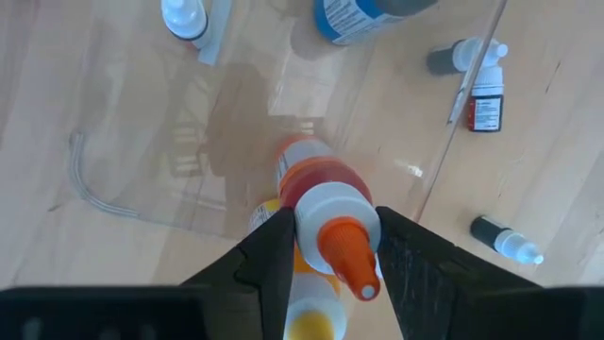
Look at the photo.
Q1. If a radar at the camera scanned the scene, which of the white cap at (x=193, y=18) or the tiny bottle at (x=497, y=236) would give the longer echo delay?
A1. the tiny bottle

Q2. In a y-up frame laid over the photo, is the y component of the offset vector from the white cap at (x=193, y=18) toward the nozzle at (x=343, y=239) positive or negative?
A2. negative

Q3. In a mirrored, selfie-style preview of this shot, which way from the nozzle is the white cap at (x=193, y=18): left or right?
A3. right

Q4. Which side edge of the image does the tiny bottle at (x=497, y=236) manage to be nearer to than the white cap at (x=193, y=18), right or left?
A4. right

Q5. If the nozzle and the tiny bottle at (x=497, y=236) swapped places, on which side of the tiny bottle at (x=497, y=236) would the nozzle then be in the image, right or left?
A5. right

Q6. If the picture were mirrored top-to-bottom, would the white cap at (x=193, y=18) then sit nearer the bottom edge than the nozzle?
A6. yes

